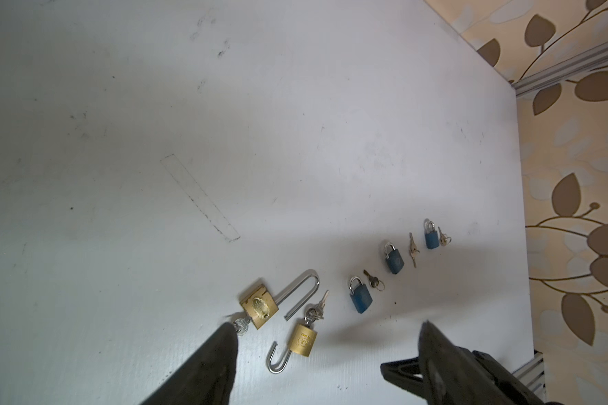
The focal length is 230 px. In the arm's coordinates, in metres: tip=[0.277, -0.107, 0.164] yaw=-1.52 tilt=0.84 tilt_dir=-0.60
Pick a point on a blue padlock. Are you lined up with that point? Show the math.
Blue padlock: at (432, 237)
Spot straight below the gripper: (236, 287)
Offset right in the image ≈ 0.303 m
Offset up in the image ≈ 0.049 m
Image right, in the arm's axes = (cos(yaw), sin(yaw)) = (cos(-1.52), sin(-1.52)) = (0.051, -0.999)
Image up, in the arm's axes = (-sin(yaw), cos(yaw)) = (0.999, 0.051)
Move = offset right × image right + offset up × image up = 0.303 × (0.051, -0.999) + 0.049 × (0.999, 0.051) = (0.064, -0.300) m
Goal = tip + move = (0.277, -0.107) + (0.064, -0.300) = (0.341, -0.407) m
Distance to move = √(0.064² + (-0.300)²) = 0.307 m
Lined up (within 0.02 m)? 0.307 ≥ 0.02, so no
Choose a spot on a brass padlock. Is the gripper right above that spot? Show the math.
Brass padlock: at (301, 341)
Spot straight below the gripper: (236, 287)
Offset right in the image ≈ 0.066 m
Offset up in the image ≈ -0.056 m
Image right, in the arm's axes = (cos(yaw), sin(yaw)) = (cos(-1.52), sin(-1.52)) = (0.051, -0.999)
Image up, in the arm's axes = (-sin(yaw), cos(yaw)) = (0.999, 0.051)
Move = offset right × image right + offset up × image up = 0.066 × (0.051, -0.999) + (-0.056) × (0.999, 0.051) = (-0.053, -0.069) m
Goal = tip + move = (0.277, -0.107) + (-0.053, -0.069) = (0.224, -0.176) m
Distance to move = √((-0.053)² + (-0.069)²) = 0.087 m
Lined up (within 0.02 m)? 0.087 ≥ 0.02, so no
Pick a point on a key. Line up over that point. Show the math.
Key: at (413, 247)
Spot straight below the gripper: (236, 287)
Offset right in the image ≈ 0.263 m
Offset up in the image ≈ 0.034 m
Image right, in the arm's axes = (cos(yaw), sin(yaw)) = (cos(-1.52), sin(-1.52)) = (0.051, -0.999)
Image up, in the arm's axes = (-sin(yaw), cos(yaw)) = (0.999, 0.051)
Move = offset right × image right + offset up × image up = 0.263 × (0.051, -0.999) + 0.034 × (0.999, 0.051) = (0.047, -0.261) m
Goal = tip + move = (0.277, -0.107) + (0.047, -0.261) = (0.324, -0.368) m
Distance to move = √(0.047² + (-0.261)²) = 0.265 m
Already lined up (within 0.02 m)? 0.265 ≥ 0.02, so no
